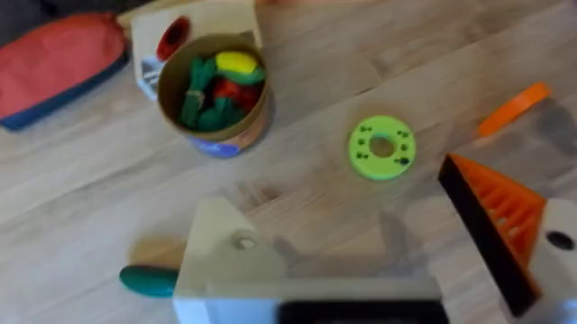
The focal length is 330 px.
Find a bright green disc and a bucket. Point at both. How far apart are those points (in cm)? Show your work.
Bright green disc: at (381, 148), depth: about 48.1 cm
Bucket: at (214, 94), depth: about 45.6 cm
Gap across the image: about 25.1 cm
Depth gap = 48.1 - 45.6 = 2.5 cm
Total distance = sqrt(gap across the image^2 + depth gap^2) = sqrt(25.1^2 + 2.5^2) = 25.2 cm
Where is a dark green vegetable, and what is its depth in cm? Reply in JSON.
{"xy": [148, 281], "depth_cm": 41.1}
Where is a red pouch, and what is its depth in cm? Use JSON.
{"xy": [59, 62], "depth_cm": 47.8}
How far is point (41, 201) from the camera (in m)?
0.485
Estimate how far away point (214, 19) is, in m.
0.550
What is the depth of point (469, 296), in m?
0.399
